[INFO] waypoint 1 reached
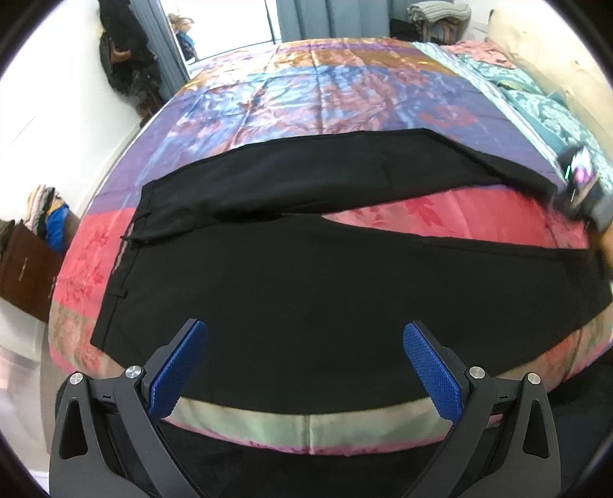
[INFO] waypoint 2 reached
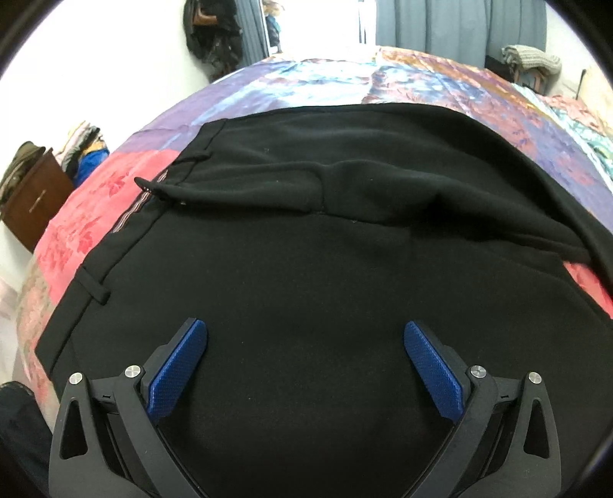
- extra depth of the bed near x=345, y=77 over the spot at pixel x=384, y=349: 30.8 centimeters
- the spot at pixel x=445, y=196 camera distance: 11.2 centimeters
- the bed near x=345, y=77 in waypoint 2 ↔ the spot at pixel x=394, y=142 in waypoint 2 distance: 35.7 centimeters
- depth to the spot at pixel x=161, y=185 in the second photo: 15.6 centimeters
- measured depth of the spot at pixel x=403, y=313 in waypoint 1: 22.1 centimeters
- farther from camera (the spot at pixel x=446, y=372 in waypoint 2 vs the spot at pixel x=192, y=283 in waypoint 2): The spot at pixel x=192, y=283 in waypoint 2
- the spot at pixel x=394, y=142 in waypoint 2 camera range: 18.1 centimeters
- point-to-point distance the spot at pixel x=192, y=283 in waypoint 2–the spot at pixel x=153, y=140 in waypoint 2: 33.3 centimeters
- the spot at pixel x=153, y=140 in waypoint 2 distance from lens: 29.9 centimeters
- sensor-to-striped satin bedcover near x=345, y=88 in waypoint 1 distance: 54.1 centimeters
